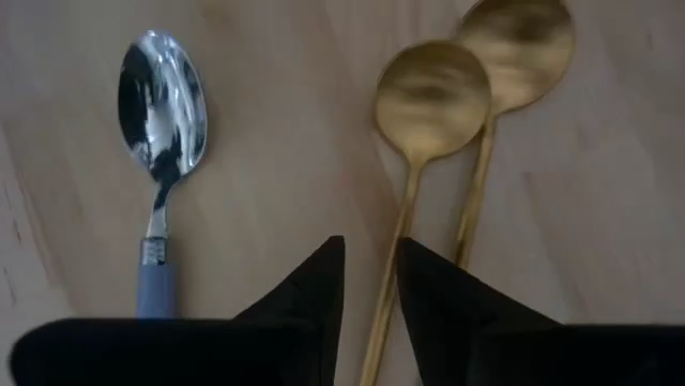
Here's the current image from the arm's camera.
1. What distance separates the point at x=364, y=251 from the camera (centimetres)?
13.6 cm
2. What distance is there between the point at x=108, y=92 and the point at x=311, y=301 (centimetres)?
13.2 cm
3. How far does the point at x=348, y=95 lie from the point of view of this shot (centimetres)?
13.5 cm
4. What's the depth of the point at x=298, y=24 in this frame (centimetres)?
13.6 cm
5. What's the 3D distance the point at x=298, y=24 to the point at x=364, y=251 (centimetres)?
9.3 cm
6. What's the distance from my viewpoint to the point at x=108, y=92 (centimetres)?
13.9 cm
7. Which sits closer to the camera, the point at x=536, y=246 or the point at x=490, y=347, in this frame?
the point at x=490, y=347
